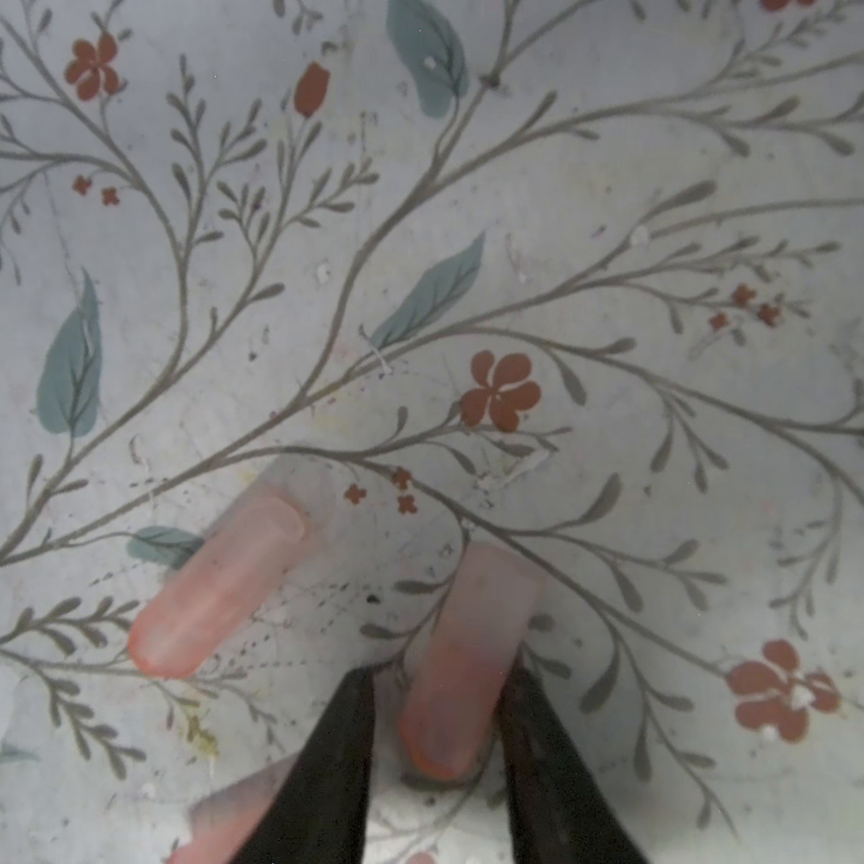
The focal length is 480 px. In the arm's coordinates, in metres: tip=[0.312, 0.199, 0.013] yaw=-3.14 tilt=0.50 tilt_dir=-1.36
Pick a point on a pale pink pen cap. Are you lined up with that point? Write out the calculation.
Pale pink pen cap: at (497, 589)
Going straight down, the gripper lands at: (436, 690)
Offset right in the picture ≈ 0.012 m
Offset up in the picture ≈ 0.019 m
Picture right, in the arm's axes = (cos(yaw), sin(yaw)) = (cos(-3.14), sin(-3.14)) = (-1.000, -0.002)
Picture up, in the arm's axes = (-sin(yaw), cos(yaw)) = (0.002, -1.000)
Move = offset right · picture right + offset up · picture up = 0.012 · (-1.000, -0.002) + 0.019 · (0.002, -1.000) = (-0.012, -0.019) m
Goal = tip + move = (0.312, 0.199) + (-0.012, -0.019) = (0.300, 0.180) m
Length of the move = √((-0.012)² + (-0.019)²) = 0.022 m
Lined up (within 0.02 m)? 0.022 ≥ 0.02, so no
